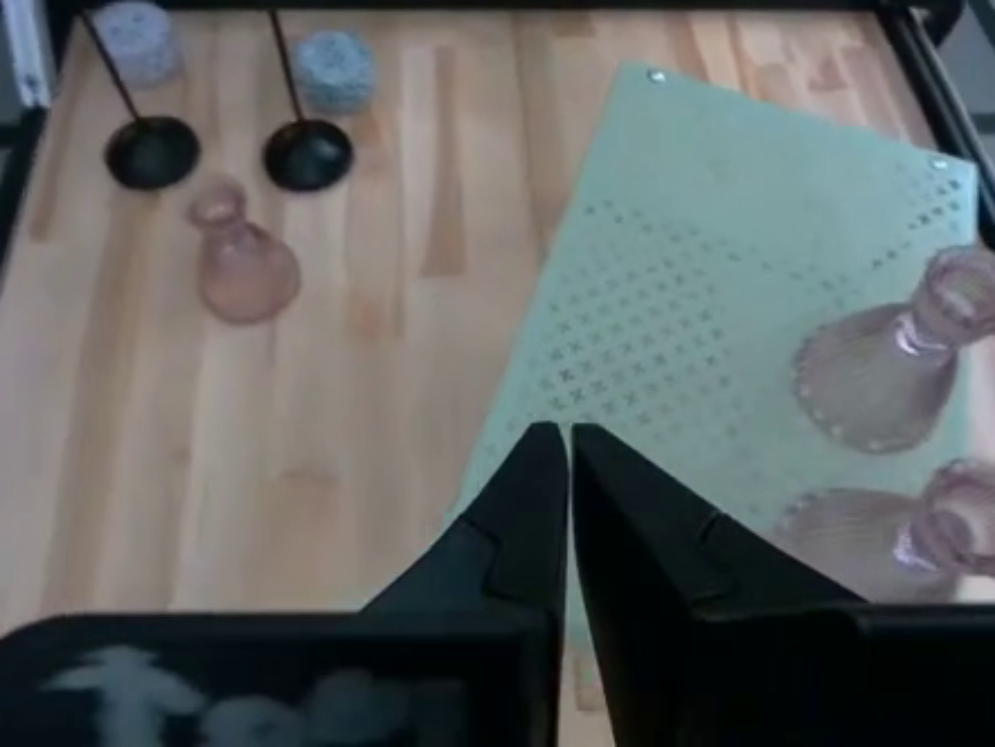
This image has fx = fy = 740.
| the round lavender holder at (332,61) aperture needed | 6.0 cm |
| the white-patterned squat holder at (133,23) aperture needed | 5.2 cm |
